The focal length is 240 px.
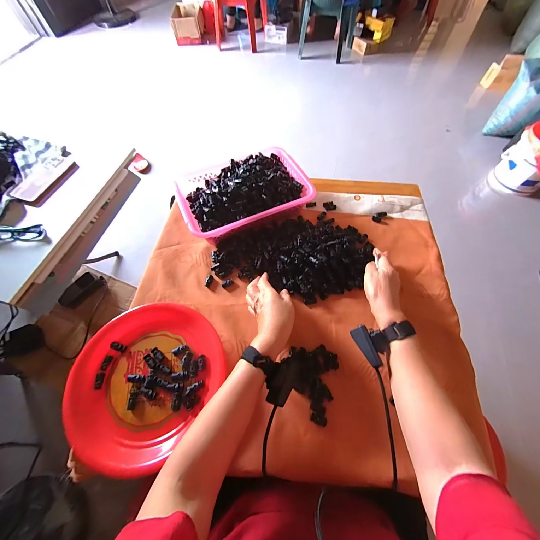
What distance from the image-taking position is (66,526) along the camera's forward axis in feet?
2.274

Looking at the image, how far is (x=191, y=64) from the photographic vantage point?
2.054 m

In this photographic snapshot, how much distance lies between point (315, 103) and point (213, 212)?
1921 millimetres

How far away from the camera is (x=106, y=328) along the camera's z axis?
0.428m

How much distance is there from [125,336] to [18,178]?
1.994ft

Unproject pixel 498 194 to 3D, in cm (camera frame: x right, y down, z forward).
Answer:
(131.5, -43.4, 135.1)

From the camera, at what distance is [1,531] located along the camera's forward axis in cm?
65.7

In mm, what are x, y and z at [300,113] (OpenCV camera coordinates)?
(242, -1237, 1863)

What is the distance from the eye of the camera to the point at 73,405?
15.04 inches

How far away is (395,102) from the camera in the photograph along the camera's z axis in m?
2.116

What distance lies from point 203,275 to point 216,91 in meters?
1.891

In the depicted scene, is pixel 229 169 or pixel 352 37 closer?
pixel 229 169

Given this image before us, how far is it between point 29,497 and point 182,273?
0.863 meters

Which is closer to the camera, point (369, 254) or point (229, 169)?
point (369, 254)

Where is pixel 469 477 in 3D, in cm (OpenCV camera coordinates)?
(22.1, 23.0, 26.0)

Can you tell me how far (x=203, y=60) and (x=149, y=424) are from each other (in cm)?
274.9

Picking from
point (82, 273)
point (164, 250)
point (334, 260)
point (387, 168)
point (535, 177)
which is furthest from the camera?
point (387, 168)

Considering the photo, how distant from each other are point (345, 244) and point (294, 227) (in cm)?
12.4

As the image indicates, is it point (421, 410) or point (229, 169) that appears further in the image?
point (229, 169)

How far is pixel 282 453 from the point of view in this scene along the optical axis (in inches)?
15.10

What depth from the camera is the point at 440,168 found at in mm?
1546

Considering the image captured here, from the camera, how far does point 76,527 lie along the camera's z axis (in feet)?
2.233

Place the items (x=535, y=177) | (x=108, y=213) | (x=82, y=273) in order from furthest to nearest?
(x=535, y=177) → (x=82, y=273) → (x=108, y=213)
